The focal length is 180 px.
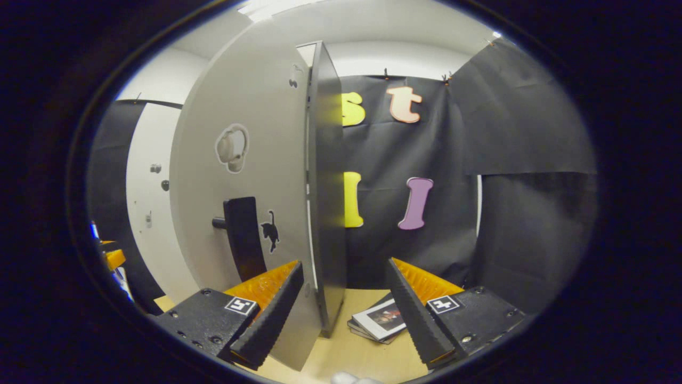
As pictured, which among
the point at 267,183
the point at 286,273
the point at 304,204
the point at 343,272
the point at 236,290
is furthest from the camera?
the point at 343,272

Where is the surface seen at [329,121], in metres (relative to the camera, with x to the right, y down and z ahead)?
(-0.031, -0.218, 0.400)

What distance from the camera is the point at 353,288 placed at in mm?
875

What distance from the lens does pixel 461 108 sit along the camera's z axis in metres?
0.63

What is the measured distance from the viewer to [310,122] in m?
0.29

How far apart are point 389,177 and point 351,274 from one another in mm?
630

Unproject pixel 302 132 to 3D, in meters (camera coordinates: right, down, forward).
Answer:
(-0.071, -0.133, 0.287)

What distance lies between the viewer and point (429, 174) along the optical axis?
2.501 ft

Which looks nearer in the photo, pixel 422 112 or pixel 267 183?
pixel 267 183

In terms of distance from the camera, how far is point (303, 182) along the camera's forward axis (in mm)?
299

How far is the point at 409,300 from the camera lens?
80 millimetres

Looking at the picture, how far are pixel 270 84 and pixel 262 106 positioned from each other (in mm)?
48

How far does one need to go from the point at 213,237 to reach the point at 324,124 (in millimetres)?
336

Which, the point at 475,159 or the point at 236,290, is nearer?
the point at 236,290

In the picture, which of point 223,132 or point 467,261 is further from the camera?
point 467,261

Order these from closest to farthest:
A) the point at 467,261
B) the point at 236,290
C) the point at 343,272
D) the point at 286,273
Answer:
the point at 236,290 < the point at 286,273 < the point at 343,272 < the point at 467,261

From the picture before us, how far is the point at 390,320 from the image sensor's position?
406 mm

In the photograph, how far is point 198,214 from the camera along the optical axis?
99mm

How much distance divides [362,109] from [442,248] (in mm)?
948

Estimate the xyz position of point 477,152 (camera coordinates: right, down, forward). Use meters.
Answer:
(0.633, -0.233, 0.584)

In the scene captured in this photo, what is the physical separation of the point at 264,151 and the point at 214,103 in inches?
3.85

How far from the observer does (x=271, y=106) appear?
0.19m

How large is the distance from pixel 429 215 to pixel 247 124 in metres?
0.86
